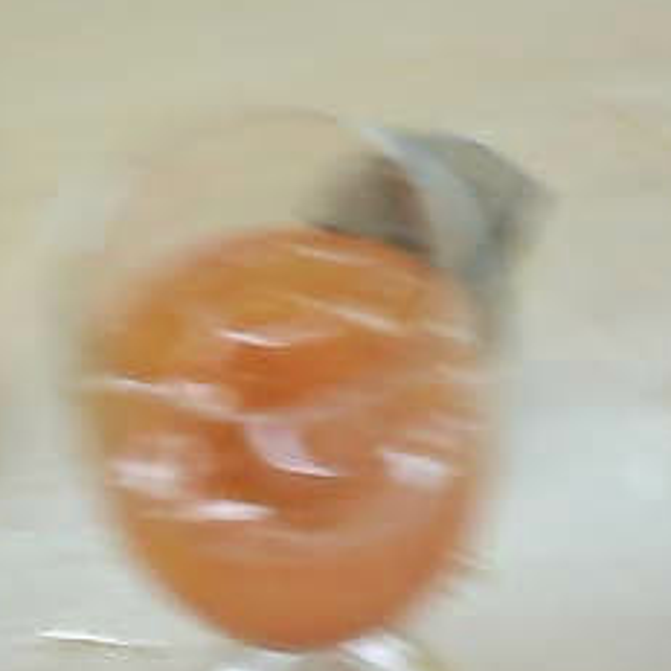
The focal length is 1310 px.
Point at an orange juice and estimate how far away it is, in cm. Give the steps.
Location: (283, 381)
Endpoints: (256, 234), (337, 641)
Span in pixels = sqrt((337 - 256)^2 + (641 - 234)^2) = 415 px
Physical span ≈ 7.6 cm
Distance = focal length * physical span / span in pixels = 1310 * 7.6 / 415 = 24.0 cm
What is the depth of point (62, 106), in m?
0.528
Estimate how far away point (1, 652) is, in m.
0.402
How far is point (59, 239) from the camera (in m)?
0.490
